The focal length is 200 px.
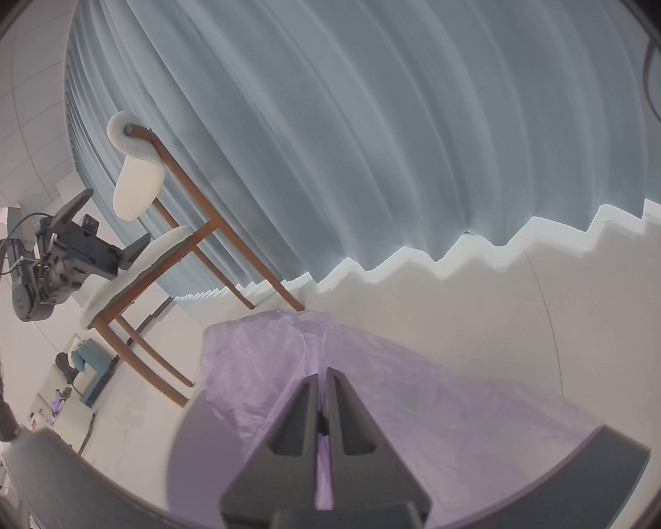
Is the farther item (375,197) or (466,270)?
(375,197)

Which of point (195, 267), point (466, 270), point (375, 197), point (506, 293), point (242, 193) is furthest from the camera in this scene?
point (195, 267)

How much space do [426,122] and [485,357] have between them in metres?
0.42

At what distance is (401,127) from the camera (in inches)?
13.00

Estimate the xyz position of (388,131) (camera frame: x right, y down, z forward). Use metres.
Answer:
(0.116, -0.266, 0.356)

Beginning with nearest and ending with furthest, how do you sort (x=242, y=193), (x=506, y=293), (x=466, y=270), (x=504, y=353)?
(x=504, y=353) → (x=506, y=293) → (x=466, y=270) → (x=242, y=193)

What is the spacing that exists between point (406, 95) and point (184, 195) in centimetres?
91.5

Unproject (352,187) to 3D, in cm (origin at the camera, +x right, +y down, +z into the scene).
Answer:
(5.5, -18.8, 48.2)

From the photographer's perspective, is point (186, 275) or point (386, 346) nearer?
point (386, 346)

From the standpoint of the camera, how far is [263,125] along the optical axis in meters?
0.45

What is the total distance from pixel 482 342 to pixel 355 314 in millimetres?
302

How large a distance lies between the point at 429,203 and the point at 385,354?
1.064 ft

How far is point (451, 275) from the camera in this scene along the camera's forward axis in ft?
1.36

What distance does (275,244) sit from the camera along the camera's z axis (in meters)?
0.74

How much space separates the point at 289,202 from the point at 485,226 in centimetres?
51.8

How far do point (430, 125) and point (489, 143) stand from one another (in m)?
0.12

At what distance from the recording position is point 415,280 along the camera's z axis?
472 millimetres

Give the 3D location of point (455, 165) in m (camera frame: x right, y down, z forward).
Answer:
(0.263, -0.210, 0.365)

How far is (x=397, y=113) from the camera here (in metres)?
0.31

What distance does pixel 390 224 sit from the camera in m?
0.54

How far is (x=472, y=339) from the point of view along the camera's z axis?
0.28 m

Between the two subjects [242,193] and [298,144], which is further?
[242,193]

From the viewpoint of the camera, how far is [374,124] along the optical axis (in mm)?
370
